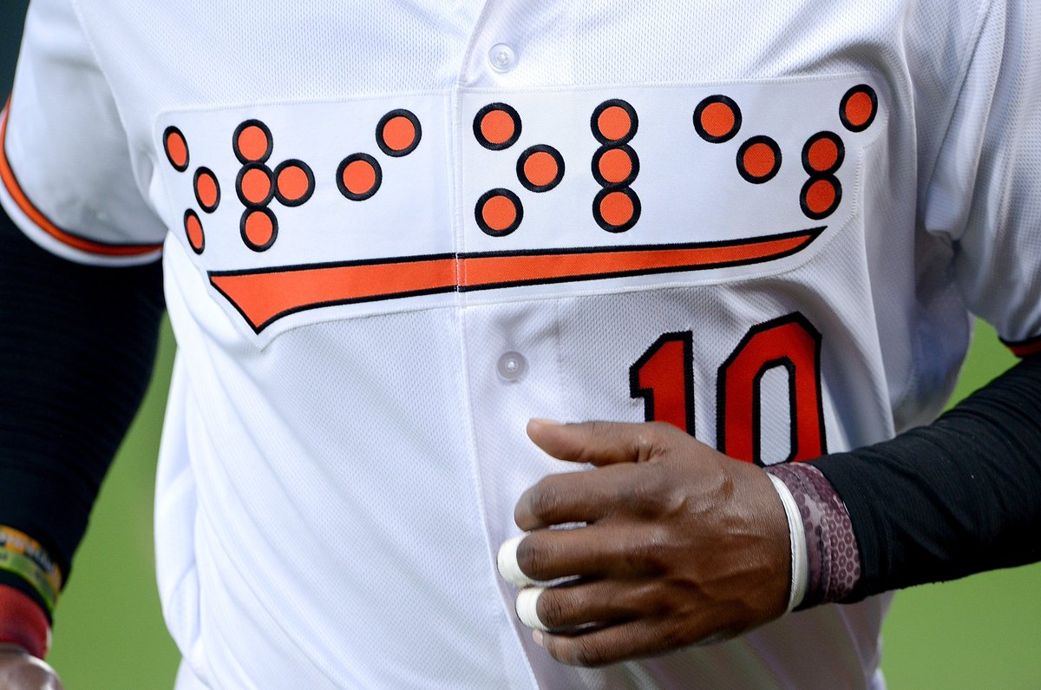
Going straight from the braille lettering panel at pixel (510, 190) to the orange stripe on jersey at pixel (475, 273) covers 1.6 inches.
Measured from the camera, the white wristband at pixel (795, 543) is 29.6 inches away.
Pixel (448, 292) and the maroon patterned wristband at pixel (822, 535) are 8.0 inches apart.
